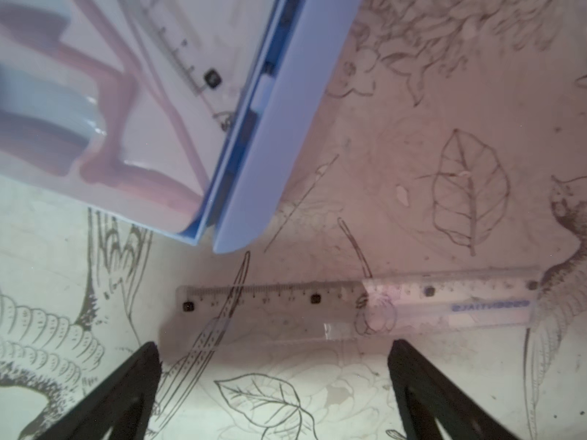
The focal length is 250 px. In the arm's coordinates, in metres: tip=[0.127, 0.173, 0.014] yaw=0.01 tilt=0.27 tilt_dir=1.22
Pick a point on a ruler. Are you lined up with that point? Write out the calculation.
Ruler: pixel (355, 303)
Where the gripper would land: (274, 337)
Gap right in the image: about 0.035 m
Gap up in the image: about 0.013 m
Image right, in the arm's axes = (cos(yaw), sin(yaw)) = (cos(0.01), sin(0.01)) = (1.000, 0.010)
Image up, in the arm's axes = (-sin(yaw), cos(yaw)) = (-0.010, 1.000)
Move = gap right * image right + gap up * image up = 0.035 * (1.000, 0.010) + 0.013 * (-0.010, 1.000) = (0.035, 0.013) m
New position = tip + move = (0.127, 0.173) + (0.035, 0.013) = (0.162, 0.186) m
Length of the move = sqrt(0.035^2 + 0.013^2) = 0.037 m
Lined up (within 0.02 m)? 0.037 >= 0.02, so no
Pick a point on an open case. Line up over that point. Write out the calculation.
Open case: pixel (260, 125)
Where the gripper would land: (274, 337)
Gap right in the image: about -0.006 m
Gap up in the image: about 0.077 m
Image right, in the arm's axes = (cos(yaw), sin(yaw)) = (cos(0.01), sin(0.01)) = (1.000, 0.010)
Image up, in the arm's axes = (-sin(yaw), cos(yaw)) = (-0.010, 1.000)
Move = gap right * image right + gap up * image up = -0.006 * (1.000, 0.010) + 0.077 * (-0.010, 1.000) = (-0.007, 0.077) m
New position = tip + move = (0.127, 0.173) + (-0.007, 0.077) = (0.120, 0.250) m
Length of the move = sqrt((-0.007)^2 + 0.077^2) = 0.077 m
Lined up already (within 0.02 m)? 0.077 >= 0.02, so no
